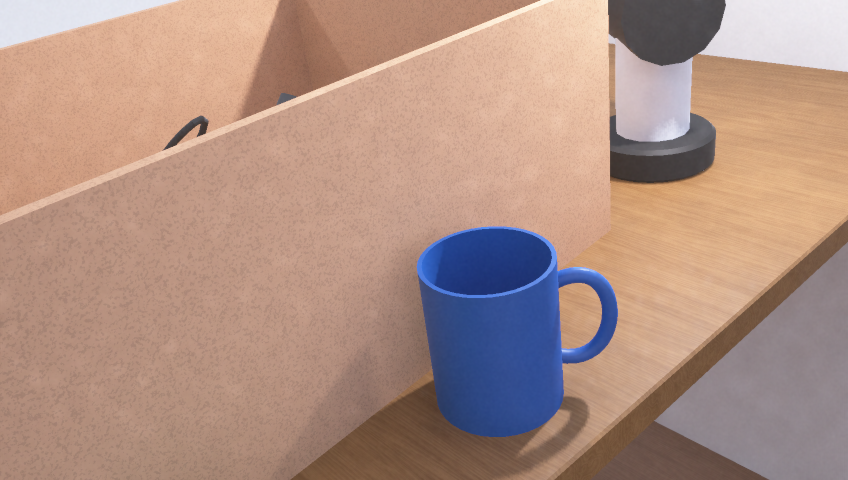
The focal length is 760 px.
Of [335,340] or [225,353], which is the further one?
[335,340]

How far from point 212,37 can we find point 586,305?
1.550ft

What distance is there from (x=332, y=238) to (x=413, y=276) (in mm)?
81

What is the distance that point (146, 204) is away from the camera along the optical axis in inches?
13.88

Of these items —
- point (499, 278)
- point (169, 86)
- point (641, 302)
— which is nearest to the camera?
point (499, 278)

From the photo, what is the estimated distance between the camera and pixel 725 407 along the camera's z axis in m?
1.351

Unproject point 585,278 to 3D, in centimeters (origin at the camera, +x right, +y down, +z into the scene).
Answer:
(9.9, 2.4, 46.4)

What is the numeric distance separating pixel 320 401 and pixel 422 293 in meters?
0.093

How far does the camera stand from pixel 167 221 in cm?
36.3

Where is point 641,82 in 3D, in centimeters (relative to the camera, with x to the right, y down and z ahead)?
(21.1, -15.3, 73.9)

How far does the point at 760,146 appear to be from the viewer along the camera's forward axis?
80.4 cm

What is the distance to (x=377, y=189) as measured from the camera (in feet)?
1.508

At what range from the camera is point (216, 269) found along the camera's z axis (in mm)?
390

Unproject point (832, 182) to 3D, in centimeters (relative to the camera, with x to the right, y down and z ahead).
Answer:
(38.4, -5.4, 71.4)

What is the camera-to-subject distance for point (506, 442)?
0.471 metres

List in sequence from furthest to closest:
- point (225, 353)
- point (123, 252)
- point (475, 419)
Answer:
point (475, 419) → point (225, 353) → point (123, 252)

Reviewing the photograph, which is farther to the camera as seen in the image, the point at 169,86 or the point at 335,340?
the point at 169,86

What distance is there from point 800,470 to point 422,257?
3.592 feet

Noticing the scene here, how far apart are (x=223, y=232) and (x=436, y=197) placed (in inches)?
6.32

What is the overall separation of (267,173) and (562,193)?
0.950 ft

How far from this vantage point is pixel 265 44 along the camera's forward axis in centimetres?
83.1

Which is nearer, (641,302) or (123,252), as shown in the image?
(123,252)

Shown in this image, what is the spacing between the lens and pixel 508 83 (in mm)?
527
